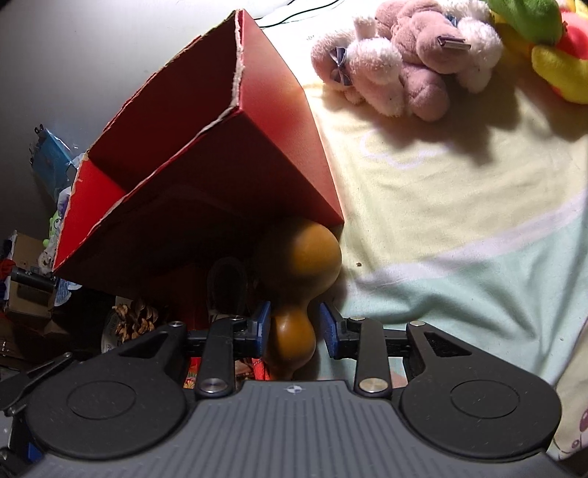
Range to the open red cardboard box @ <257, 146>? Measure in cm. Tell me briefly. It's about 12.9 cm away.
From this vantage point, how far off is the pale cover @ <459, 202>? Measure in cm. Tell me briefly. About 16.9 cm.
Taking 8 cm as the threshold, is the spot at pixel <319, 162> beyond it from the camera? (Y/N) Y
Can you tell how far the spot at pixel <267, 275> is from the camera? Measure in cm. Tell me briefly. That's 15.6 cm.
